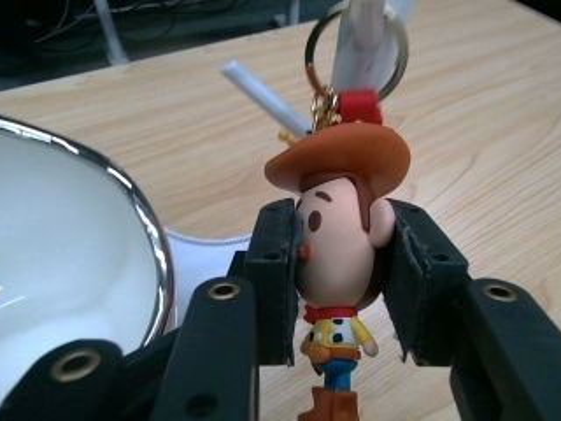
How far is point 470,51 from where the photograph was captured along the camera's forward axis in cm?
38.2

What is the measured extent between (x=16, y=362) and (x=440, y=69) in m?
0.384

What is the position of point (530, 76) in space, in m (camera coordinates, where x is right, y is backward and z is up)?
(0.244, -0.355, 0.131)

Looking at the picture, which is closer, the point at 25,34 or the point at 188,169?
the point at 188,169

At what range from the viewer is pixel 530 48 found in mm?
393

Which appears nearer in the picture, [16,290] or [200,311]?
[200,311]

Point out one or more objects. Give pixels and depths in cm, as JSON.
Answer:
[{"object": "cowboy figure keychain", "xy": [339, 255], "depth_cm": 9.0}]

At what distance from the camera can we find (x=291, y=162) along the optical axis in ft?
0.332

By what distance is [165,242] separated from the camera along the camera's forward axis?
13.6 cm

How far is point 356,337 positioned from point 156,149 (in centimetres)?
22.7

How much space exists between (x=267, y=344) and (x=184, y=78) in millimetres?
299

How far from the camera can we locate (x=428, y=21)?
0.421 m

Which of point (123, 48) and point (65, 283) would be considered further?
point (123, 48)

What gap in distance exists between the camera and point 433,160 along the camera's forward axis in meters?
0.275

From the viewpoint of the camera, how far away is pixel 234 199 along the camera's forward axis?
248 millimetres

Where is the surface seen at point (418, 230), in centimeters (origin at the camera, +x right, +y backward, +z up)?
(3.2, -8.6, -0.5)

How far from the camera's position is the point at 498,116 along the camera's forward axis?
0.313 m

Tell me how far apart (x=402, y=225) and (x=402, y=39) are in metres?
0.056
